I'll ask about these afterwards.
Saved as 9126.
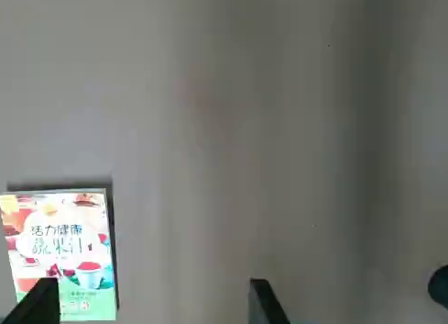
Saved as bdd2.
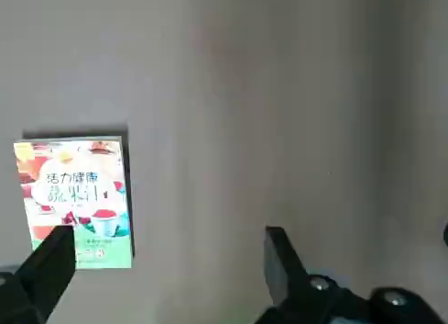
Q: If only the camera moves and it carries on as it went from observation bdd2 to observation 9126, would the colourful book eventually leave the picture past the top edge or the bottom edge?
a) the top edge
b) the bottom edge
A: b
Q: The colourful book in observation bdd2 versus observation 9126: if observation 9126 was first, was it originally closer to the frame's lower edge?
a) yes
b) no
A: a
